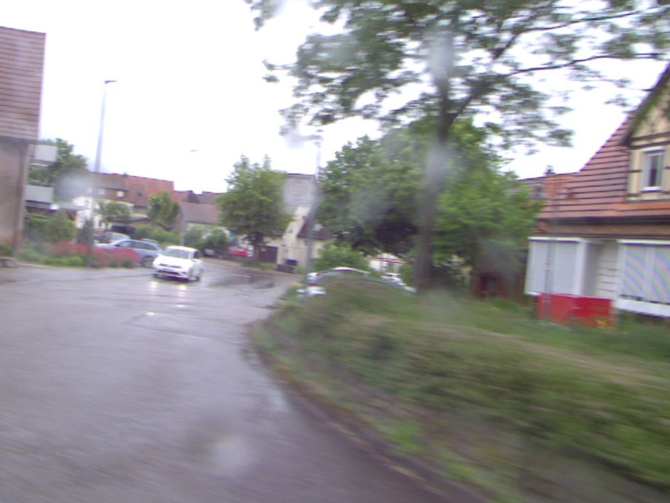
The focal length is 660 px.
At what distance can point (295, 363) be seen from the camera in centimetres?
791

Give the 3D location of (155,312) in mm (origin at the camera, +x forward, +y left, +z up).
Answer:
(15143, 4190, -1390)

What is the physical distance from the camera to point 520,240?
36.0m

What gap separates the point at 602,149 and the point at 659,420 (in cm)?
2840

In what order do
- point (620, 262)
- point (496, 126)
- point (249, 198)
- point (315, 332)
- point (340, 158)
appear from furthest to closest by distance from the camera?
point (249, 198)
point (340, 158)
point (620, 262)
point (496, 126)
point (315, 332)

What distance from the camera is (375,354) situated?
6.55 meters

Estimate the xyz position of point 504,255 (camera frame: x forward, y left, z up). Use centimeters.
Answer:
(3890, -927, -20)

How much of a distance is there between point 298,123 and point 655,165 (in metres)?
17.3

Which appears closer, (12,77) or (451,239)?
(12,77)

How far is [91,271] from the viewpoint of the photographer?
90.7 feet

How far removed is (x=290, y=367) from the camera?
26.8 feet

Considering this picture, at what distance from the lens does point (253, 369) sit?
879cm

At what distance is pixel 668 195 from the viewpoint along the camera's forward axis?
24128 millimetres

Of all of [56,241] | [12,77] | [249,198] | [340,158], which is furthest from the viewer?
[249,198]

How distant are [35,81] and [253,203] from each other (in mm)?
36576

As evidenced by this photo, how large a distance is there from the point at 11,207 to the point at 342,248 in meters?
27.6

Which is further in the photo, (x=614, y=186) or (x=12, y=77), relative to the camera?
(x=12, y=77)

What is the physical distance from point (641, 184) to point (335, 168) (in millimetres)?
36537

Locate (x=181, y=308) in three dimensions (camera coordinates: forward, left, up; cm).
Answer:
(1715, 405, -146)

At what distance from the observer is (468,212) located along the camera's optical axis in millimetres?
37383

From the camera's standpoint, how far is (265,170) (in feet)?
216

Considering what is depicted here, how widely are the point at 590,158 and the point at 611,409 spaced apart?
92.1ft

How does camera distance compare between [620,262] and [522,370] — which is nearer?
[522,370]
